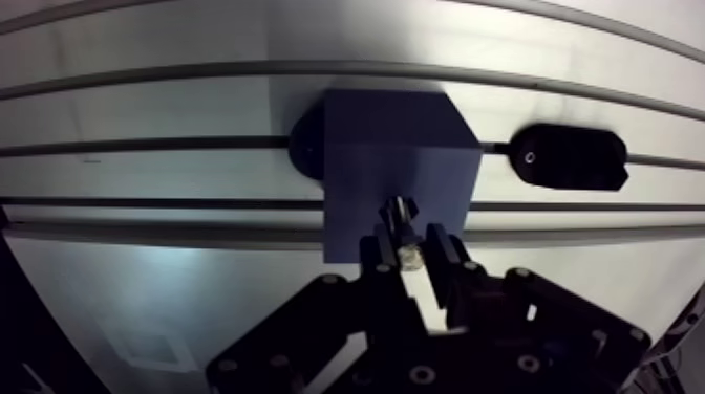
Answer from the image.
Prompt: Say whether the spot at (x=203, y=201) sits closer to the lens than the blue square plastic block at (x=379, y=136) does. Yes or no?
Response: no

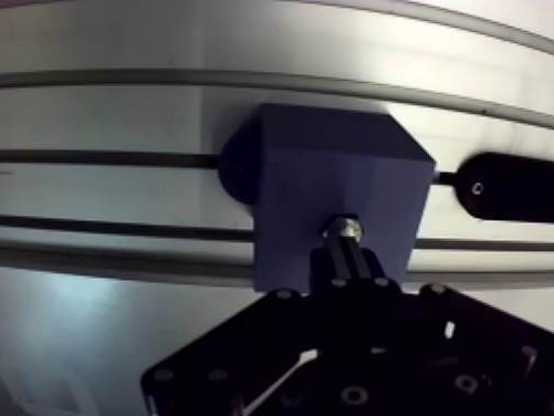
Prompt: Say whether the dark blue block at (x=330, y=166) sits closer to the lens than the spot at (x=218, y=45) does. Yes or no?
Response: yes

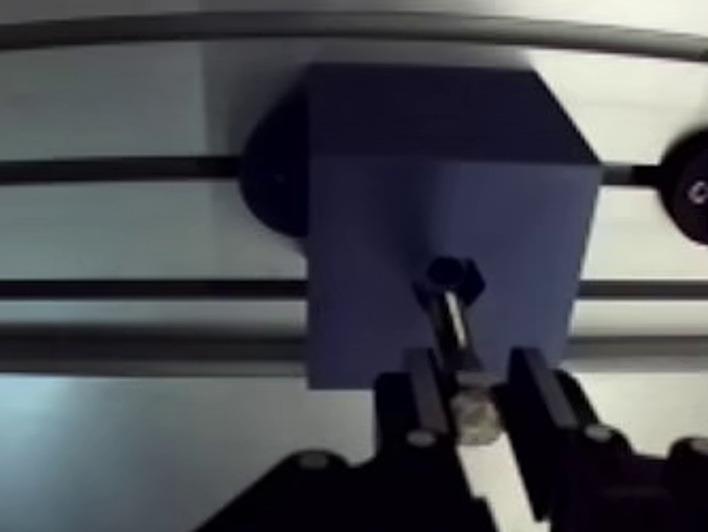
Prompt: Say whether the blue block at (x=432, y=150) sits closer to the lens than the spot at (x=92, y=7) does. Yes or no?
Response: yes

